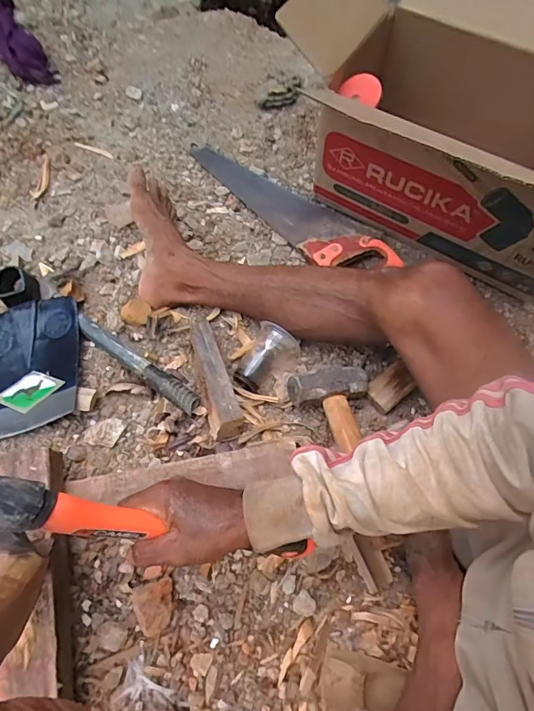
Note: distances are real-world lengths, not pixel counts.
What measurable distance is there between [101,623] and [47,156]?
0.792m

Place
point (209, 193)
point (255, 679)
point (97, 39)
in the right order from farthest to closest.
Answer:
1. point (97, 39)
2. point (209, 193)
3. point (255, 679)

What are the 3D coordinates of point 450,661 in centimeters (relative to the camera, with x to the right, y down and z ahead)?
(18.3, 30.5, 42.8)

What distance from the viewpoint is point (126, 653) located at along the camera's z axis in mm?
480

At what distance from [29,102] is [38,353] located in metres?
0.549

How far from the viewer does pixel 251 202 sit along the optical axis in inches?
30.41

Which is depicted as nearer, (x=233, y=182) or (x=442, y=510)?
(x=442, y=510)

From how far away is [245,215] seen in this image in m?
0.774

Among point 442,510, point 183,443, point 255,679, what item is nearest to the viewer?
point 442,510

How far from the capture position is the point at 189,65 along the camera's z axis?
873 mm

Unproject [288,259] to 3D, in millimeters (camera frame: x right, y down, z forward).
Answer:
(37, -166, 743)

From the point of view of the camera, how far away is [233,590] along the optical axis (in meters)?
0.519

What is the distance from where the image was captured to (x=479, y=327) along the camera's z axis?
0.508 meters

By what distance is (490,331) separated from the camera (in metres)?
0.508

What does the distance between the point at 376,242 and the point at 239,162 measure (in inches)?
12.58

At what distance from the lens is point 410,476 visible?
357 mm

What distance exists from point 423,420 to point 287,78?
30.34 inches

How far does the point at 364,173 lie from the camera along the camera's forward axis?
667 mm

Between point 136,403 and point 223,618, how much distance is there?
1.008 ft

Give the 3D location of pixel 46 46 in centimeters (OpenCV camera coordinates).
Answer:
(-45.5, -63.9, 88.7)

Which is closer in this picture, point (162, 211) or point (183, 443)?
point (183, 443)

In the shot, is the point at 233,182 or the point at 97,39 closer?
the point at 233,182

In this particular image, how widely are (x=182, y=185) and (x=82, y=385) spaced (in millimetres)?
415
